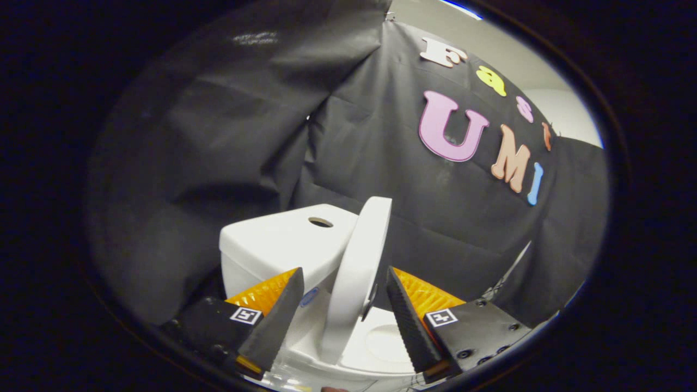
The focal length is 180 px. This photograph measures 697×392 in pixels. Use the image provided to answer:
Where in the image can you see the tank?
(277, 245)

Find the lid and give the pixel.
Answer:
(356, 272)

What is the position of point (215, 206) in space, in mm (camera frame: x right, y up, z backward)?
(-255, -6, -261)

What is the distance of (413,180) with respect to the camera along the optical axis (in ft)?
1.998

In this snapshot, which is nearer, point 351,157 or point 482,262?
point 351,157

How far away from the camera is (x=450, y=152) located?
585 mm

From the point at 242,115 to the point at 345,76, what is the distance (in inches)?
18.96

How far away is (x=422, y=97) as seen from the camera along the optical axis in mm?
545

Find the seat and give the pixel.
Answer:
(380, 346)

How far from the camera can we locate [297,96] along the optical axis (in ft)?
1.135

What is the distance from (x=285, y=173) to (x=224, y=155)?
248mm

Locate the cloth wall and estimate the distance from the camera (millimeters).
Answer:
(228,125), 210 millimeters

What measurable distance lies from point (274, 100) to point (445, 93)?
2.155 ft

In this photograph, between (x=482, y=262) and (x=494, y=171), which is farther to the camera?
(x=482, y=262)

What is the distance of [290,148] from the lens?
1.536ft

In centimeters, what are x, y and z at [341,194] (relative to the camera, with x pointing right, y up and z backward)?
(-3.8, 3.6, -61.3)

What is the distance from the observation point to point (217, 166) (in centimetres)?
22.4

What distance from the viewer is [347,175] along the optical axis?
59.8 centimetres

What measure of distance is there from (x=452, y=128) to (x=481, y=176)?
0.849 ft

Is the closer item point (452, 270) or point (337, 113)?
point (337, 113)

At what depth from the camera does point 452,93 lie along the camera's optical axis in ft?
1.716
